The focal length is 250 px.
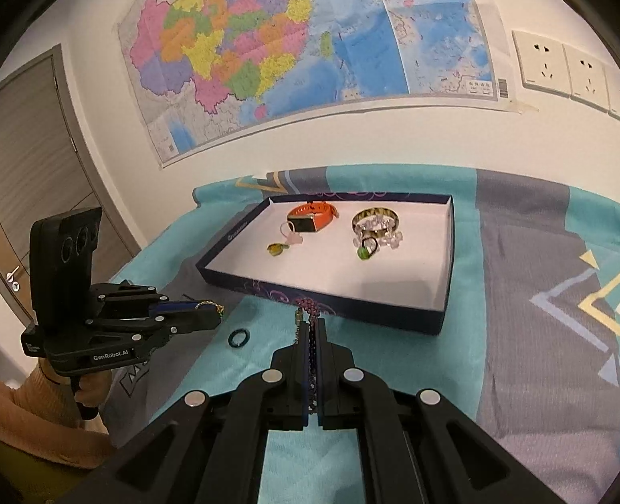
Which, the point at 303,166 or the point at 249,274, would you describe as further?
the point at 303,166

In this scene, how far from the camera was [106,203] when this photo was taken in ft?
3.447

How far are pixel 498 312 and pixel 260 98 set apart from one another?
0.493 m

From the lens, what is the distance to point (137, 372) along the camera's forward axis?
217 mm

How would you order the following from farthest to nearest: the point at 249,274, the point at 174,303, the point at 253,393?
the point at 249,274
the point at 174,303
the point at 253,393

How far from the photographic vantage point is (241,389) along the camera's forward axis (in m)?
0.068

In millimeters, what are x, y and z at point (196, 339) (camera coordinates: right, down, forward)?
(-127, 96, 242)

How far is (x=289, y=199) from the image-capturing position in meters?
0.404

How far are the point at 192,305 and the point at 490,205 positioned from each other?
401mm

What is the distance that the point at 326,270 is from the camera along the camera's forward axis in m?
0.273

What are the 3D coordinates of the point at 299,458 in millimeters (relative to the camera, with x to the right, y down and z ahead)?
(-7, 140, 124)

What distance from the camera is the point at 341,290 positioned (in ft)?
0.794

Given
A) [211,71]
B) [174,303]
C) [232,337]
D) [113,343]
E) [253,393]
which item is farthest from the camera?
[211,71]

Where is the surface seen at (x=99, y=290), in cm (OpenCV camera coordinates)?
(-19.9, 3.3, 16.6)

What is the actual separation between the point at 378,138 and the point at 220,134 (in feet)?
1.187

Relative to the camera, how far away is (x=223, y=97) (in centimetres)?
43.0

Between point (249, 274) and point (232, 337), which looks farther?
point (249, 274)

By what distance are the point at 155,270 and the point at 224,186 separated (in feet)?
0.891

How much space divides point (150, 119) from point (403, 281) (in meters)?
0.831

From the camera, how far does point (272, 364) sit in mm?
86

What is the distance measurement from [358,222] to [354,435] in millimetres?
260

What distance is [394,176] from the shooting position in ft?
1.185
